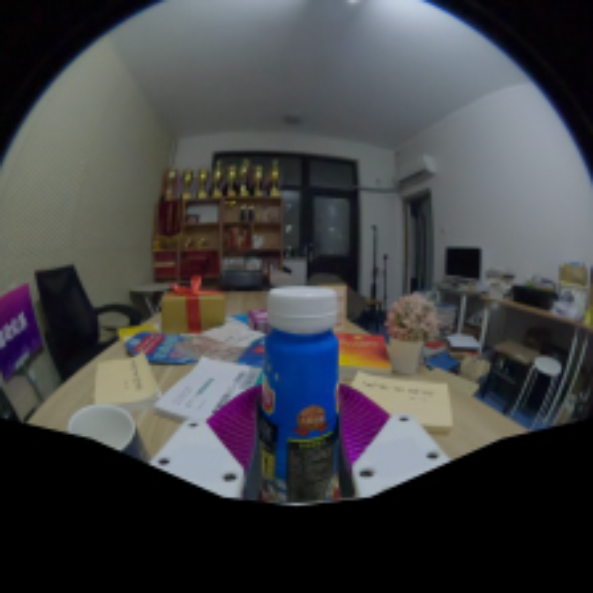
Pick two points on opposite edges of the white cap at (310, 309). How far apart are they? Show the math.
Real size ~ 3.0 cm
Edges: (268, 309), (337, 309)
Apparent size = 337 - 268 = 69 px
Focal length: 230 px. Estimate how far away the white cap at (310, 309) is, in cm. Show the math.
Depth = focal length * real size / apparent size = 230 * 3.0 / 69 = 10.0 cm
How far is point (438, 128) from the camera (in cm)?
205.4
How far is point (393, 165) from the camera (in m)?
3.537
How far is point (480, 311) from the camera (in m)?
1.930
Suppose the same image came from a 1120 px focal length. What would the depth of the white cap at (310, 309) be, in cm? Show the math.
Depth = focal length * real size / apparent size = 1120 * 3.0 / 69 = 48.7 cm
